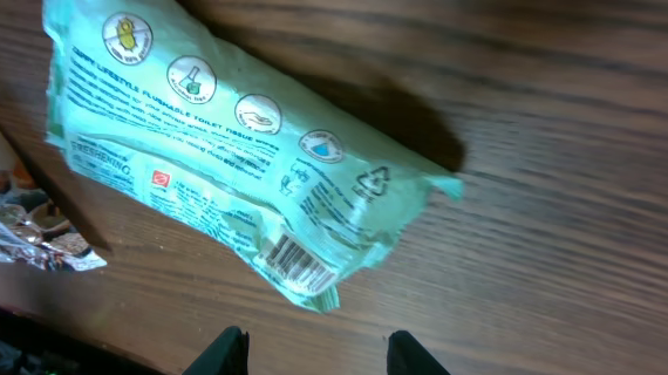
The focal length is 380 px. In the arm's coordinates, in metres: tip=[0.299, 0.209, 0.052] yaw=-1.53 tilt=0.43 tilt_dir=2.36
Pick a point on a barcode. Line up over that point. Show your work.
Barcode: at (298, 260)
Where the gripper would land: (362, 254)
Error right in the picture ≈ -0.020 m
Error up in the picture ≈ -0.007 m
Picture right, in the arm's axes = (cos(yaw), sin(yaw)) = (cos(-1.53), sin(-1.53)) = (0.041, -0.999)
Picture up, in the arm's axes = (-sin(yaw), cos(yaw)) = (0.999, 0.041)
Move = error right × picture right + error up × picture up = -0.020 × (0.041, -0.999) + (-0.007) × (0.999, 0.041) = (-0.008, 0.020) m
Target = tip + move = (0.299, 0.209) + (-0.008, 0.020) = (0.291, 0.229) m
Length of the move = √((-0.008)² + 0.020²) = 0.022 m
Lined up to begin with (within 0.02 m)? 0.022 ≥ 0.02, so no
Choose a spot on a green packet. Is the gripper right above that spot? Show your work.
Green packet: at (238, 176)
Where the gripper would land: (362, 254)
Error right in the picture ≈ -0.039 m
Error up in the picture ≈ 0.023 m
Picture right, in the arm's axes = (cos(yaw), sin(yaw)) = (cos(-1.53), sin(-1.53)) = (0.041, -0.999)
Picture up, in the arm's axes = (-sin(yaw), cos(yaw)) = (0.999, 0.041)
Move = error right × picture right + error up × picture up = -0.039 × (0.041, -0.999) + 0.023 × (0.999, 0.041) = (0.021, 0.040) m
Target = tip + move = (0.299, 0.209) + (0.021, 0.040) = (0.320, 0.249) m
Length of the move = √(0.021² + 0.040²) = 0.045 m
Lined up (within 0.02 m)? 0.045 ≥ 0.02, so no
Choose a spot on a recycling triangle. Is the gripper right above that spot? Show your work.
Recycling triangle: at (374, 182)
Where the gripper would land: (362, 254)
Error right in the picture ≈ 0.001 m
Error up in the picture ≈ 0.028 m
Picture right, in the arm's axes = (cos(yaw), sin(yaw)) = (cos(-1.53), sin(-1.53)) = (0.041, -0.999)
Picture up, in the arm's axes = (-sin(yaw), cos(yaw)) = (0.999, 0.041)
Move = error right × picture right + error up × picture up = 0.001 × (0.041, -0.999) + 0.028 × (0.999, 0.041) = (0.028, 0.000) m
Target = tip + move = (0.299, 0.209) + (0.028, 0.000) = (0.327, 0.209) m
Length of the move = √(0.028² + 0.000²) = 0.028 m
Lined up (within 0.02 m)? 0.028 ≥ 0.02, so no
